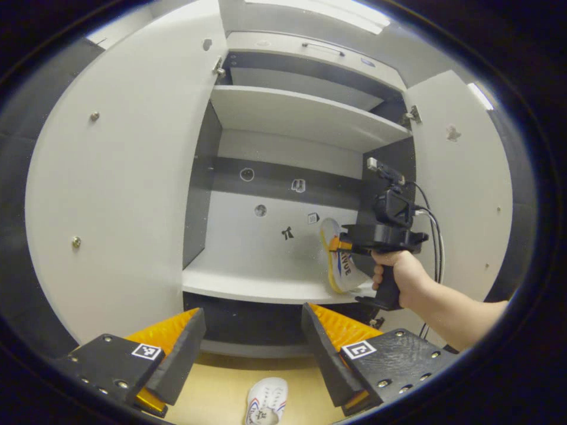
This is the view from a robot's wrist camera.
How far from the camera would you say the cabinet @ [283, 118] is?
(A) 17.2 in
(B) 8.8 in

(A)

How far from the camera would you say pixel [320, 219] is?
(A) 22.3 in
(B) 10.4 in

(A)

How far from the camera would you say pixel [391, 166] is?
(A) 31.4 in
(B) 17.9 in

(B)

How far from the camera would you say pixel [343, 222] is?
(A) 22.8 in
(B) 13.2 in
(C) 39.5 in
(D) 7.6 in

(A)

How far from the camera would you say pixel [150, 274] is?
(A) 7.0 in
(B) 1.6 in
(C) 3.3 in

(A)

